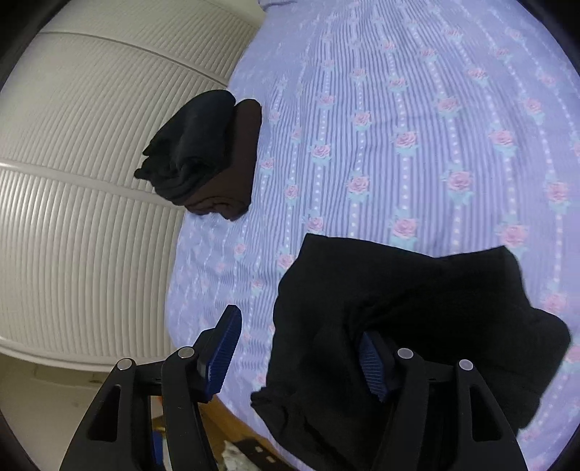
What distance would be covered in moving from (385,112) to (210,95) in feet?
0.888

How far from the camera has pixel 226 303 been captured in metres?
0.343

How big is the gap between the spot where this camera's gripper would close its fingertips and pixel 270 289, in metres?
0.148

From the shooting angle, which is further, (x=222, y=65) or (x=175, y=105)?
(x=222, y=65)

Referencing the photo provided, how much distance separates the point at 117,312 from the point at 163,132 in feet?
3.141

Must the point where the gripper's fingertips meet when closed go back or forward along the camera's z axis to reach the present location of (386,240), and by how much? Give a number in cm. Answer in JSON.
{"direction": "forward", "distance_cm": 4.8}

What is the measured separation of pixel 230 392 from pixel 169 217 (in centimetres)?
96.5

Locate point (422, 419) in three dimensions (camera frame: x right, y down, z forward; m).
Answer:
(0.036, 0.047, 0.040)

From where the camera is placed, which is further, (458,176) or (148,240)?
(148,240)

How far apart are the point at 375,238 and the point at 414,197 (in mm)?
50

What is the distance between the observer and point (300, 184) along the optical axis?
10.02 inches

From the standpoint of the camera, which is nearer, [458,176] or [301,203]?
[458,176]

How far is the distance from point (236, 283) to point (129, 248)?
887 millimetres

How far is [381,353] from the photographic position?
0.252 ft

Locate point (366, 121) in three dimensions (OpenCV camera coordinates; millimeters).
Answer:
(78, -135, 199)

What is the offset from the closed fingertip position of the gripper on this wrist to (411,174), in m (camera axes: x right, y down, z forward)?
(0.101, -0.101, 0.035)

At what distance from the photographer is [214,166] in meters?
0.304

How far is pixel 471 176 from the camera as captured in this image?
0.125 metres

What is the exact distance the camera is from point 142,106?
0.816m

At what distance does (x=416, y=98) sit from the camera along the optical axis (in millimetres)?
158

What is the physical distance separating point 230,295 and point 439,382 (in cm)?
31.8

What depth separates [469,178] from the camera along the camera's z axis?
12.7 cm

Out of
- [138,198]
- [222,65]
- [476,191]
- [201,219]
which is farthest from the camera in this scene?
[222,65]

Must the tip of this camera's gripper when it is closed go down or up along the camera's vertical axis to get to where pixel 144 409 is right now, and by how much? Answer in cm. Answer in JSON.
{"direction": "down", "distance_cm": 1.9}

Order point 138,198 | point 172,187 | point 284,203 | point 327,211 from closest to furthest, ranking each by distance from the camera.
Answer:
point 327,211, point 284,203, point 172,187, point 138,198

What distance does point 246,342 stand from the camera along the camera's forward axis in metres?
0.297

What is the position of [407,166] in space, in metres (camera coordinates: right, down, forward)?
(0.100, -0.072, 0.167)
